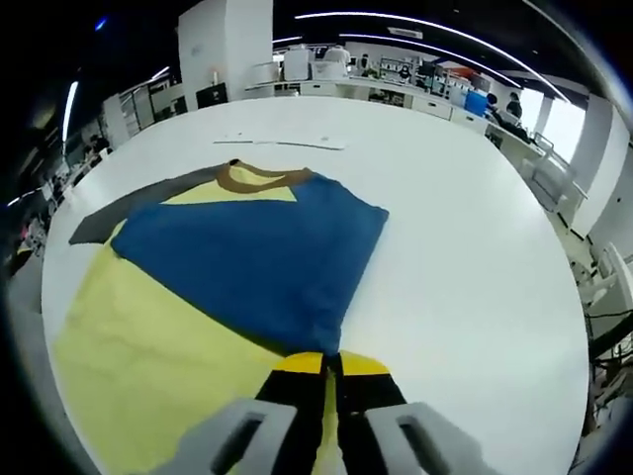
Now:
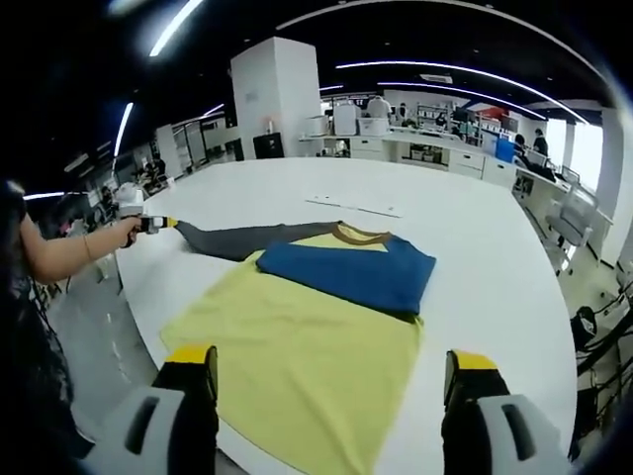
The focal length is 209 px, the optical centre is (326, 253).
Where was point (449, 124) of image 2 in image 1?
[413, 77]
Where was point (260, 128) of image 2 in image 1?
[204, 81]
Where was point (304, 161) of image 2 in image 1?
[239, 104]
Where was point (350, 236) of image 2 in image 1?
[242, 179]
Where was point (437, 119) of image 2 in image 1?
[401, 72]
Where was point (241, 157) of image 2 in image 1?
[183, 112]
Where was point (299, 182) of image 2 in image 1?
[217, 125]
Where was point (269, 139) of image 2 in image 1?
[213, 90]
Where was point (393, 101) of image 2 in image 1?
[354, 52]
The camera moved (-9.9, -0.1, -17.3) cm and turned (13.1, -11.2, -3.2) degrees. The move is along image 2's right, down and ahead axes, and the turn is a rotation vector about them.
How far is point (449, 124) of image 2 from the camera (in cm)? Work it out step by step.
Same point in image 1: (413, 77)
Lens distortion: too large to triangulate
Depth by eye ~ 431.2 cm
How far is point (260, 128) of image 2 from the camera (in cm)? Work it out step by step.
Same point in image 1: (204, 81)
Lens distortion: too large to triangulate
Depth by eye ~ 248.9 cm
